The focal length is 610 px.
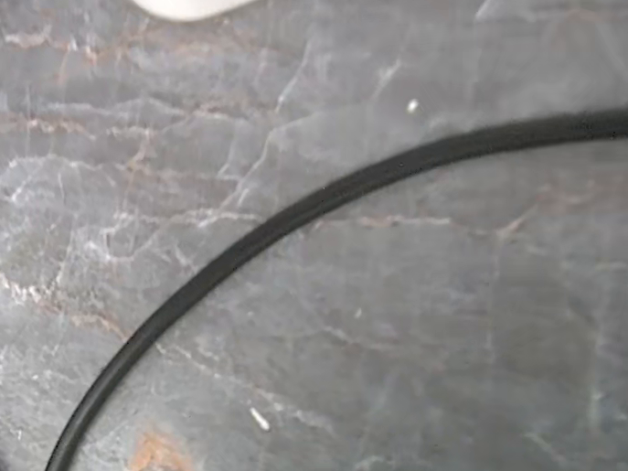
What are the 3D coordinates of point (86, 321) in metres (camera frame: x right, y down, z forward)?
(-0.056, 0.019, 0.144)

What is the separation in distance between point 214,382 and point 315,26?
0.08 meters

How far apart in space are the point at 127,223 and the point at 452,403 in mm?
83

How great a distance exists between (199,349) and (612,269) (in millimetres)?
84

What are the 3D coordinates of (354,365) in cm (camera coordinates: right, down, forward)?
(0.8, 2.7, 13.9)

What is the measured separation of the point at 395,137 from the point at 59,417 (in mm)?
99

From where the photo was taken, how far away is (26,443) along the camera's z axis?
13.8 centimetres

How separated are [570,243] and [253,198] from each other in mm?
64

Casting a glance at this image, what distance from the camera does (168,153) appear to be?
0.15 meters

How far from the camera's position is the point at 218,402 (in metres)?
0.14

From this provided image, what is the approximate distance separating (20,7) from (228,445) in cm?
12.2

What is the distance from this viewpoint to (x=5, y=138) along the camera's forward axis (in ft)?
0.51

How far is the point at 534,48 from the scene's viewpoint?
15.0cm

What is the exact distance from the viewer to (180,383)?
0.458 ft

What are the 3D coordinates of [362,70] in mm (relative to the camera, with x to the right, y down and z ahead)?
(8, -33, 152)

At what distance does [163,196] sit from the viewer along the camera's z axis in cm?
14.9

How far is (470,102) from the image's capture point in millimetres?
149

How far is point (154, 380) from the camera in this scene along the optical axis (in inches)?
5.52
